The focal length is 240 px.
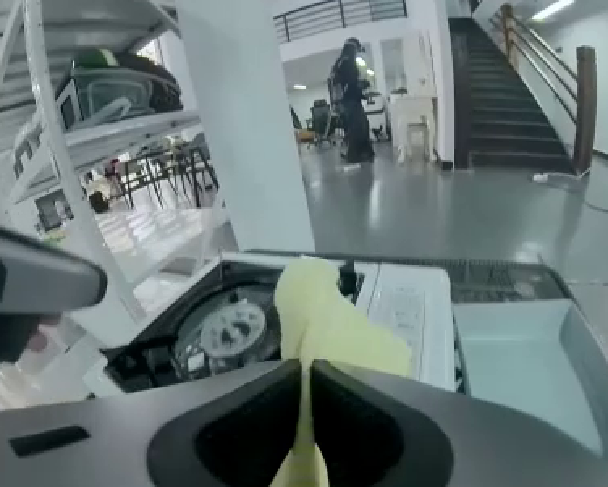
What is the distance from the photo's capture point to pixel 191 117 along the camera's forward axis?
77.3cm

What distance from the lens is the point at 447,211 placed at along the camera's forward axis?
1675 mm

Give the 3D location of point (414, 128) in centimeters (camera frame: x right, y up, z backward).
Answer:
(138.4, 144.7, -272.0)

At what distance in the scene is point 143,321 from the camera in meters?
0.260

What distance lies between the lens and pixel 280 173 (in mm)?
868

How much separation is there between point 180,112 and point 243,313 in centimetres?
78.7

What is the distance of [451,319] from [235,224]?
81.0cm

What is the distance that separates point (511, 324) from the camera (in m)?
0.221

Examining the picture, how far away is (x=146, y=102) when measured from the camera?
2.022ft

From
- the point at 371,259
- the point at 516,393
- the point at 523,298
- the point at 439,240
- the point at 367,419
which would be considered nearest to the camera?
the point at 367,419

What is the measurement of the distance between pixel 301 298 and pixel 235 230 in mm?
819

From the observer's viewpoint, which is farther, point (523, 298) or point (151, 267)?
point (151, 267)

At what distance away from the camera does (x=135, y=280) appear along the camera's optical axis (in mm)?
627

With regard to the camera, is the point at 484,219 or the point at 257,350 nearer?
the point at 257,350

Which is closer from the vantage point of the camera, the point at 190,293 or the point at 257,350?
the point at 257,350

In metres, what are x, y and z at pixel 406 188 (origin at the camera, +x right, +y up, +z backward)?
(0.966, 0.520, -2.152)

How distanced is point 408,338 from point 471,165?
109.54 inches

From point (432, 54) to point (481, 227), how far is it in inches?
82.73

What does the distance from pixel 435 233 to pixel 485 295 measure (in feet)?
4.331

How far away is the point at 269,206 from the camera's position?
2.780 ft

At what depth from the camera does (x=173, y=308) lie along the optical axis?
27.4 centimetres

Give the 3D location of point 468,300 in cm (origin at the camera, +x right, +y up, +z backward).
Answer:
(24.4, -8.5, -31.6)

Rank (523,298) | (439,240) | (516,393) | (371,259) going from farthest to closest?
1. (439,240)
2. (371,259)
3. (523,298)
4. (516,393)
